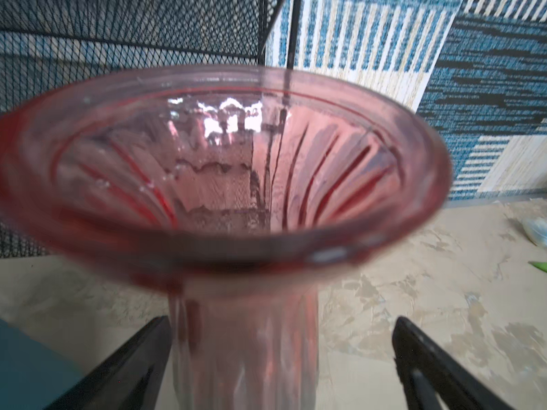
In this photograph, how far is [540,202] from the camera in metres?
0.421

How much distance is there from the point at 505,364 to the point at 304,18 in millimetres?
377

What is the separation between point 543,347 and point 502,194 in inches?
13.31

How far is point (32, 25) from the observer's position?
20.0 centimetres

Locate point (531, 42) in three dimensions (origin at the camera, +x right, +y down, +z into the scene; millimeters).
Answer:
(343, -201, 290)

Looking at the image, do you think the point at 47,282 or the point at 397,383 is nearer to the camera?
the point at 397,383

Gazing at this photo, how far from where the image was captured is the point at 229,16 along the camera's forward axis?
0.221 meters

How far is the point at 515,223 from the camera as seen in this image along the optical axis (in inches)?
14.63

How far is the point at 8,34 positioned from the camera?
0.656ft

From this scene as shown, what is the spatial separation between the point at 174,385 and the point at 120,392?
161 millimetres

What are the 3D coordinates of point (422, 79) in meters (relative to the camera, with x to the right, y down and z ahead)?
(0.199, -0.157, 0.296)

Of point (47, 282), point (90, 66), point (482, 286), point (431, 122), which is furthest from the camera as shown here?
point (431, 122)

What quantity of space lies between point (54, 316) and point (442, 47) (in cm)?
51.1

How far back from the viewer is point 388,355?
0.717 feet

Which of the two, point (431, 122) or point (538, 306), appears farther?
point (431, 122)

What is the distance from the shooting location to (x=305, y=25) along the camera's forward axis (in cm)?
23.9

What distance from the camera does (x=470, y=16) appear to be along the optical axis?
259 mm
